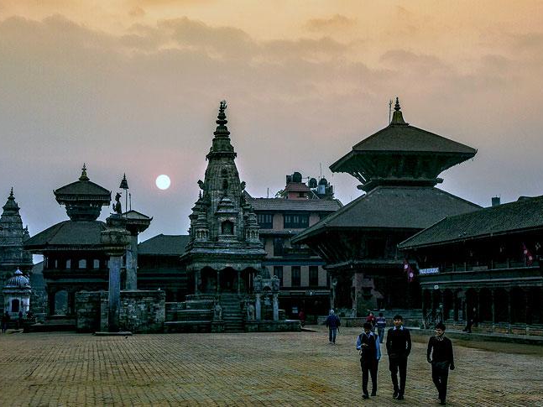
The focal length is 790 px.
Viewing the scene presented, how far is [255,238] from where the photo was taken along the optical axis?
7449 centimetres

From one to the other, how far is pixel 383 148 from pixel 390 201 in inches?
200

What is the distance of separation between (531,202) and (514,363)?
18.6 m

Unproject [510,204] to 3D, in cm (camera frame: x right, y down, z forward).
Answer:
(1339, 5, 4466)

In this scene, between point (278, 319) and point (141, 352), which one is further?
point (278, 319)

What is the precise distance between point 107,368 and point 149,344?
43.9 feet

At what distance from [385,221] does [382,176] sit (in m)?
8.81

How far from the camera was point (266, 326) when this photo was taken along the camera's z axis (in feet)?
174

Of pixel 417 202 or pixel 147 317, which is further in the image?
pixel 417 202

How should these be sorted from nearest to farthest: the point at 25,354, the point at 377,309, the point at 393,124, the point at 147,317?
the point at 25,354, the point at 147,317, the point at 377,309, the point at 393,124

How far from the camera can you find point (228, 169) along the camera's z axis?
250 feet

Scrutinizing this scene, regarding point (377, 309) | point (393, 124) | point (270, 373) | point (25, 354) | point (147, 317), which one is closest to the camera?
point (270, 373)

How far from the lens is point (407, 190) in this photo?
2788 inches

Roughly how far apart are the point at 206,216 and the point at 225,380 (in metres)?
55.6

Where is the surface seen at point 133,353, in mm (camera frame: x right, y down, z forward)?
(-5268, 5715, 29972)

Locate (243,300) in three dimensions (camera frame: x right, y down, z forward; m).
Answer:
(-2.08, 7.23, 59.22)

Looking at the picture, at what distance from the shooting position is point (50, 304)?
7928 cm

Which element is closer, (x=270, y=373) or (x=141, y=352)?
(x=270, y=373)

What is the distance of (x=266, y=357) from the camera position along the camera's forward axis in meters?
27.7

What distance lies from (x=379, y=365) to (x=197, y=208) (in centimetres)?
5321

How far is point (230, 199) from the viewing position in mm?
74864

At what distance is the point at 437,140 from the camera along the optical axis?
7334 cm

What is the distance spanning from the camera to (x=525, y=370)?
2307cm
